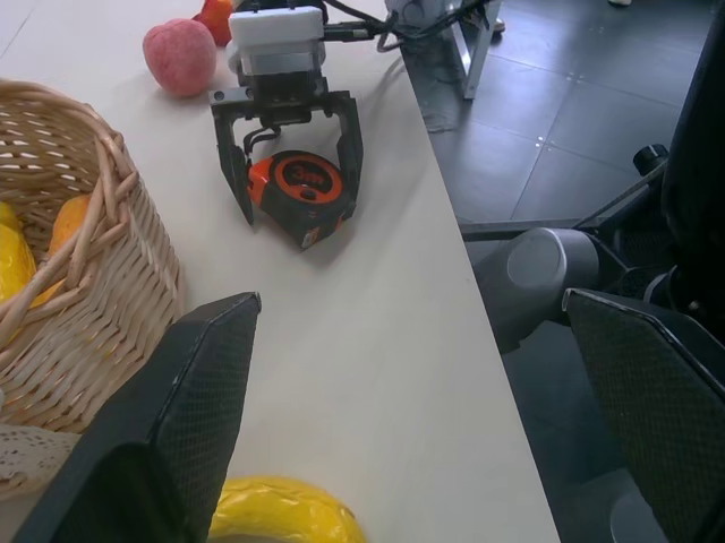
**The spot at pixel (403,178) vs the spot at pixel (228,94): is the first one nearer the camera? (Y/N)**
N.

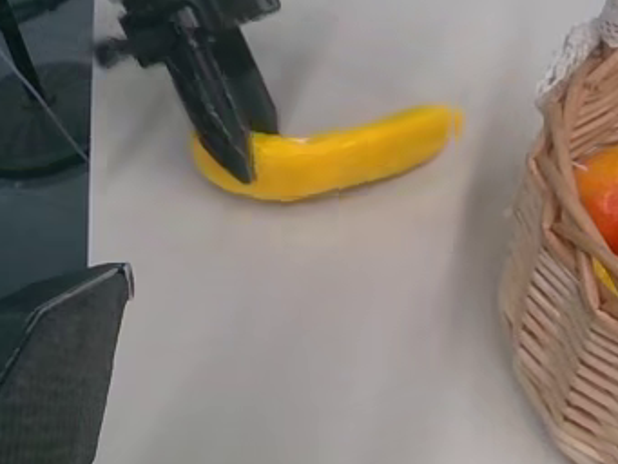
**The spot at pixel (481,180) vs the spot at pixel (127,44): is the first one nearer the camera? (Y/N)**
N.

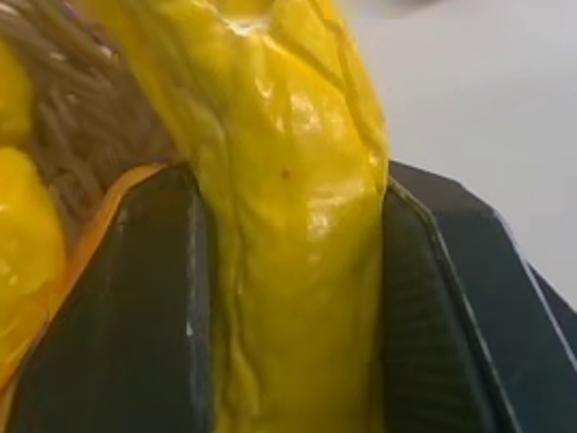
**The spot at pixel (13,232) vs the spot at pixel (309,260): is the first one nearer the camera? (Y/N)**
N.

